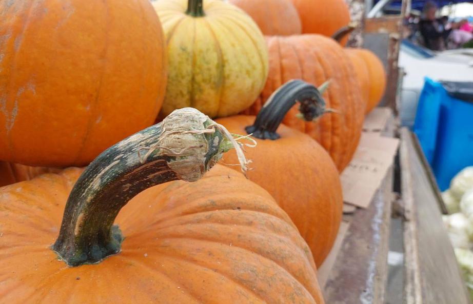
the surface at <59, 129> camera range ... 59.3 centimetres
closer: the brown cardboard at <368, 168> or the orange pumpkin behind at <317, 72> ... the orange pumpkin behind
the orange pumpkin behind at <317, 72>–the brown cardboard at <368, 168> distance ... 27.3 centimetres
